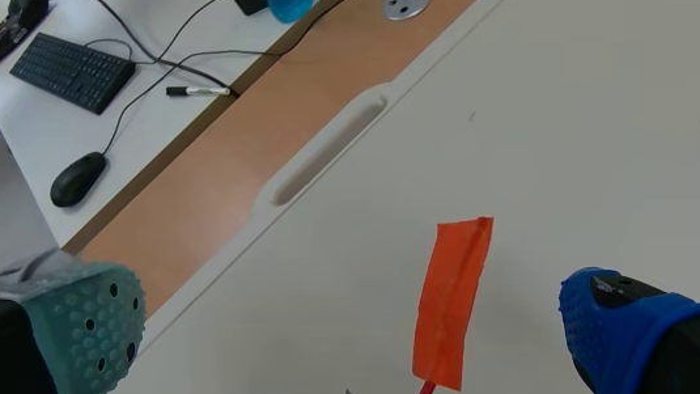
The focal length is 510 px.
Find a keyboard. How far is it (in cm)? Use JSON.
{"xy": [85, 76], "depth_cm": 95.4}
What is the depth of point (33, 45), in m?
1.104
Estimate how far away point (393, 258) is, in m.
0.284
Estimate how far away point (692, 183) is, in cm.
24.3
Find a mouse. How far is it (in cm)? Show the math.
Position in the image: (73, 183)
Edge pixels: (54, 203), (103, 154)
Apparent size = √((103 − 54)² + (203 − 154)²) = 69 px
Actual size ≈ 10.7 cm
Depth = focal length × actual size / apparent size = 510 × 10.7 / 69 = 79.1 cm
